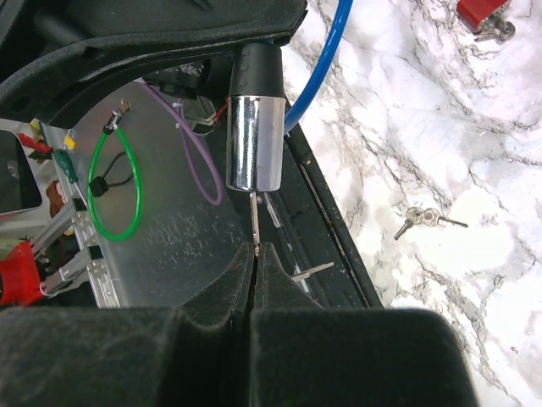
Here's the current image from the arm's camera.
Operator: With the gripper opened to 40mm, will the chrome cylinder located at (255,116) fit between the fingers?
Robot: yes
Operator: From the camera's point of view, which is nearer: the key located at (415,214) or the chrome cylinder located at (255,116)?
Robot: Of the key located at (415,214) and the chrome cylinder located at (255,116), the lower depth value goes to the chrome cylinder.
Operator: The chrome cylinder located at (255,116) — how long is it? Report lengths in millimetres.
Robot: Measured along its longest side, the chrome cylinder located at (255,116) is about 38mm.
